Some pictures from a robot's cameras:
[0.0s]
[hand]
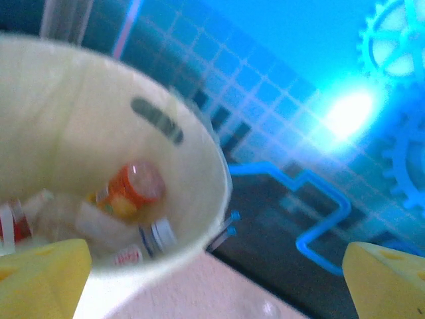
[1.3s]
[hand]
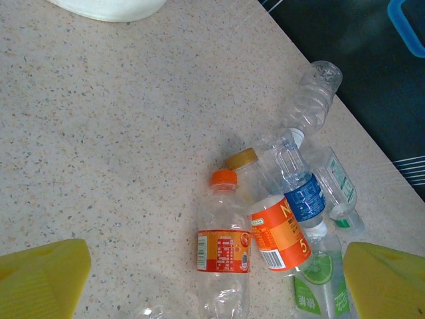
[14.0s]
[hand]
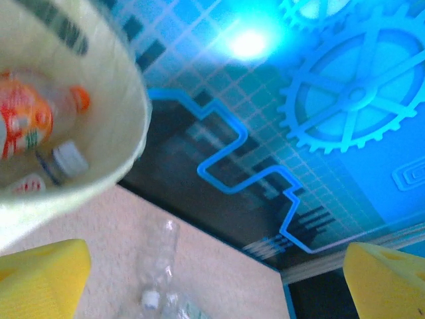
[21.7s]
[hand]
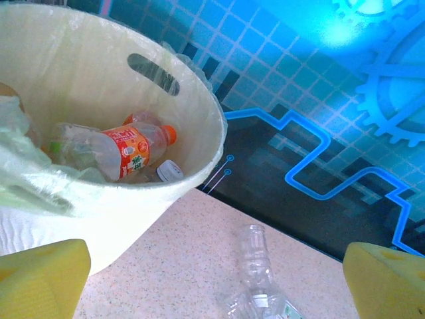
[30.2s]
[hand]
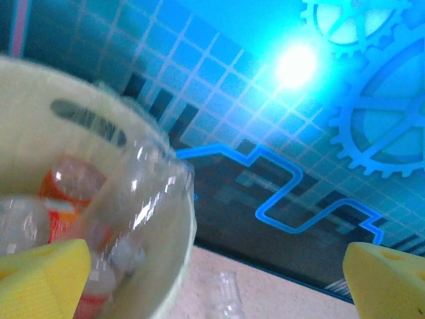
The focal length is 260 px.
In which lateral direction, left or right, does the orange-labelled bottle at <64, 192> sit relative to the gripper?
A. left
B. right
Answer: A
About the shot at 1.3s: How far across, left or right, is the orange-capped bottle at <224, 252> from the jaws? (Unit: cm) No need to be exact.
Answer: right: 1 cm
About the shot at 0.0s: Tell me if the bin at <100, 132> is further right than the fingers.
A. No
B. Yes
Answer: A
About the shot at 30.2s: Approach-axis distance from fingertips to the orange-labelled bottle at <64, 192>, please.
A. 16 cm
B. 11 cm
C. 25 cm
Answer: A
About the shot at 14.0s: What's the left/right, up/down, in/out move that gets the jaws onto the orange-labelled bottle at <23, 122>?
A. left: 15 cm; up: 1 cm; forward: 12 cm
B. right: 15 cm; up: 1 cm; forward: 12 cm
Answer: A
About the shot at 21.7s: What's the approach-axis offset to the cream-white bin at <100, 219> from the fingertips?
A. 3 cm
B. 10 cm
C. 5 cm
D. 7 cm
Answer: B
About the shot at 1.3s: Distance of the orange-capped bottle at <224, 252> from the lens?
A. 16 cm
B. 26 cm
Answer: B
